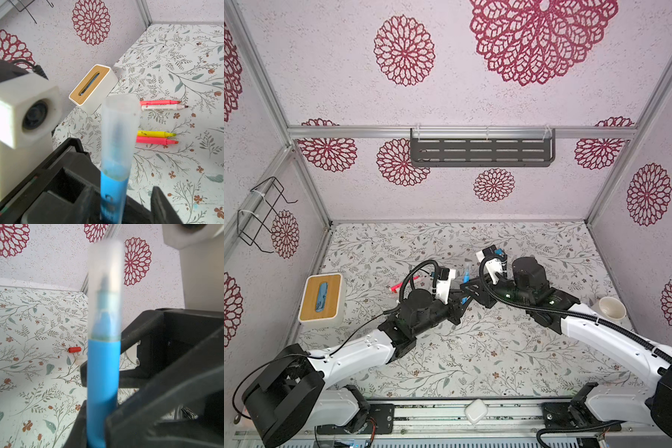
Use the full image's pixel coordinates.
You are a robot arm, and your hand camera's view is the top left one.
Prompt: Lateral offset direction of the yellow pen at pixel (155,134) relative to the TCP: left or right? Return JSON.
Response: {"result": "right"}

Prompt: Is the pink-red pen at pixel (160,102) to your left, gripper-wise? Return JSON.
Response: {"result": false}

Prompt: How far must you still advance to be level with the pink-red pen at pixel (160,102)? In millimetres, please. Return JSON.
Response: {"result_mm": 307}

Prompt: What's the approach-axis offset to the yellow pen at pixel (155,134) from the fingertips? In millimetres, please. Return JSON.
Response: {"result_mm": 234}

